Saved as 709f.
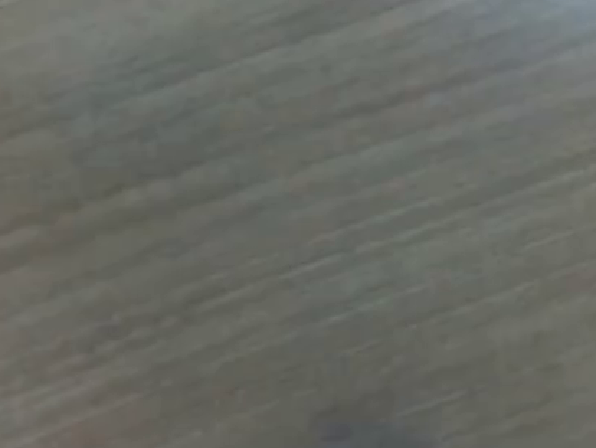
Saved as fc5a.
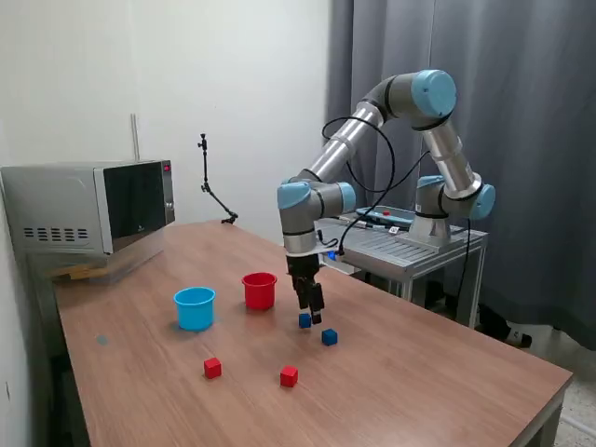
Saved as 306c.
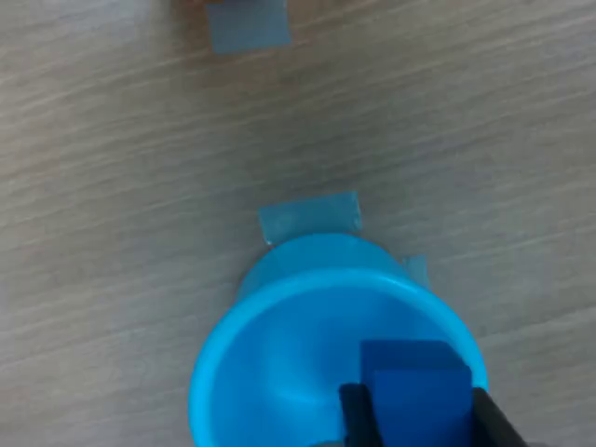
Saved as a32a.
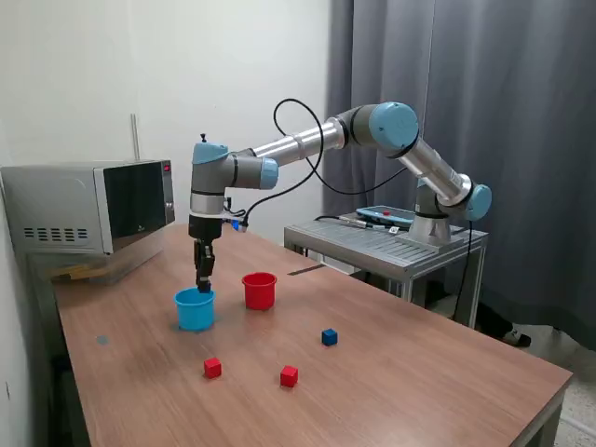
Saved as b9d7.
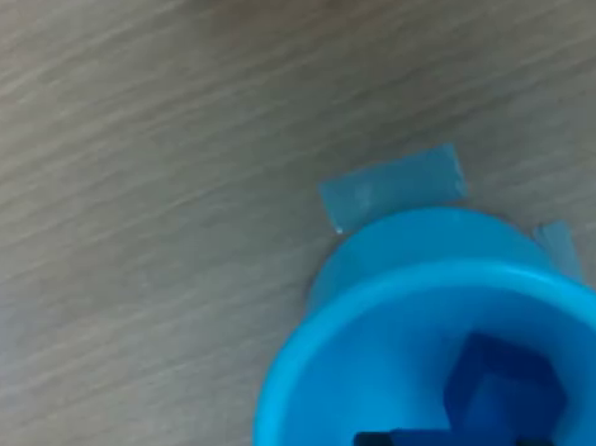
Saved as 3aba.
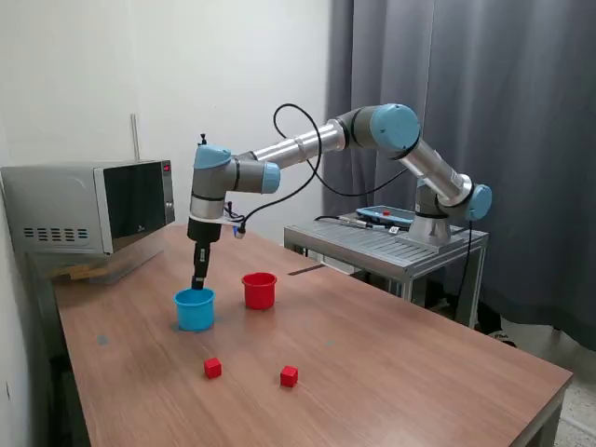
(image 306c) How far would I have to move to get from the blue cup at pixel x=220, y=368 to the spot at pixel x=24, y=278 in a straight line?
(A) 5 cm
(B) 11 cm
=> (B) 11 cm
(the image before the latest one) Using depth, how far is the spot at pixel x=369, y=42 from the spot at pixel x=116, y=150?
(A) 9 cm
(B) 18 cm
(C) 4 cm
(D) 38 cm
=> (A) 9 cm
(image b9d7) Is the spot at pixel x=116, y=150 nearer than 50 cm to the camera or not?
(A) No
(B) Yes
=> (B) Yes
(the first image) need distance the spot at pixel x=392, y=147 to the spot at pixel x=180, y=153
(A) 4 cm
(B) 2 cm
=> (A) 4 cm
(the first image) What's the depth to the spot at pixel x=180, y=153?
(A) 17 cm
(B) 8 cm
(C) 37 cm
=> (A) 17 cm
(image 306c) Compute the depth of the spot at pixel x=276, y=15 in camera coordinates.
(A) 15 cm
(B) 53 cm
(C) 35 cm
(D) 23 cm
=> (D) 23 cm
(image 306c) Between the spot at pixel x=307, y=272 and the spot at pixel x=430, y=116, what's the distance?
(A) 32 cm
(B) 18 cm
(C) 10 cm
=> (C) 10 cm
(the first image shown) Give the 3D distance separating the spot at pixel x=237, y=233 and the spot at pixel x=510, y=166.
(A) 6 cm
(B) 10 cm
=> (A) 6 cm
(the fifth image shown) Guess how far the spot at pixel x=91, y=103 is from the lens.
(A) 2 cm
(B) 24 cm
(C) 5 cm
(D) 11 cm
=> (B) 24 cm
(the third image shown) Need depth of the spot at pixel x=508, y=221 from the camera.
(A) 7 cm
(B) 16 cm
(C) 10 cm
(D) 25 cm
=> (D) 25 cm
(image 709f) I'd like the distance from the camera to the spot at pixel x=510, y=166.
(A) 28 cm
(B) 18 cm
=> (B) 18 cm
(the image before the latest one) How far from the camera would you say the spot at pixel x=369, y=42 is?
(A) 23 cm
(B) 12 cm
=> (A) 23 cm
